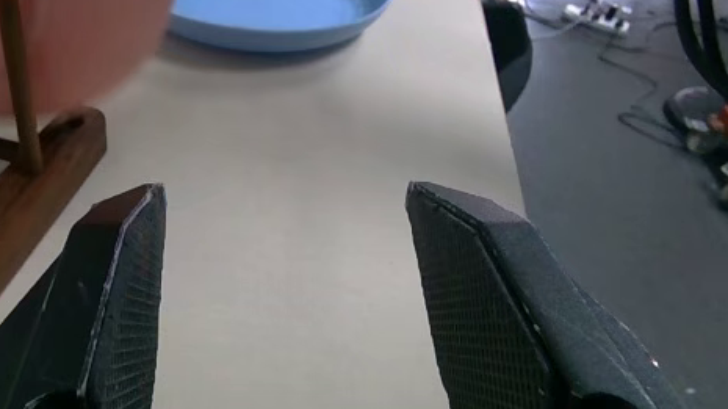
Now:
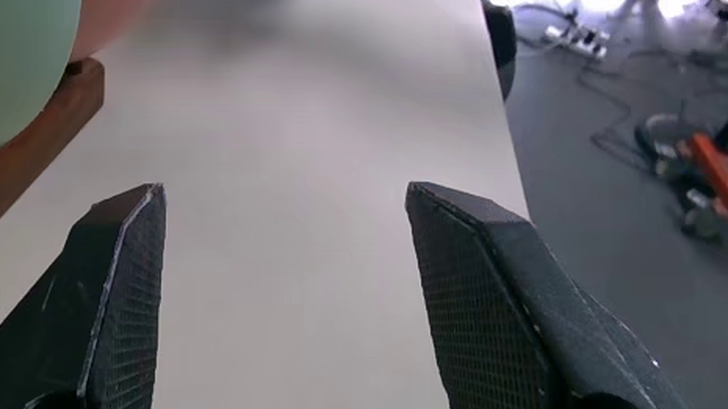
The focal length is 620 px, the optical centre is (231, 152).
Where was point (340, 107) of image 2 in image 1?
[340, 133]
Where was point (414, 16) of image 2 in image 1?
[413, 29]
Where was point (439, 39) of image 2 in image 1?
[439, 52]
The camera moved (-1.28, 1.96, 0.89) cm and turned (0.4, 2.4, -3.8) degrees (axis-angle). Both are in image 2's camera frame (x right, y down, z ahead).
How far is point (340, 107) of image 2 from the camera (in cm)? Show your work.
Same point in image 1: (340, 133)
Lens distortion: small
Without the rotation = (340, 133) rotated by (-0.4, -2.4, 3.8) degrees = (314, 144)
Shift in y = 144 - 107 = 37 px
Pixels from centre = 144 - 152 = -8 px
Depth = (focal length * move down - pixels from centre * move ahead) / shift = (620 * 1.96 - (-8) * 0.89) / 37 = (1215.2 - (-7.12)) / 37 = 1222.32 / 37 = 33.0 cm
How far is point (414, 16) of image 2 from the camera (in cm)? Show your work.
Same point in image 1: (413, 29)
Lens distortion: small
Without the rotation = (413, 29) rotated by (-0.4, -2.4, 3.8) degrees = (392, 46)
Shift in y = 46 - 16 = 30 px
Pixels from centre = 46 - 152 = -106 px
Depth = (focal length * move down - pixels from centre * move ahead) / shift = (620 * 1.96 - (-106) * 0.89) / 30 = (1215.2 - (-94.34)) / 30 = 1309.54 / 30 = 43.7 cm
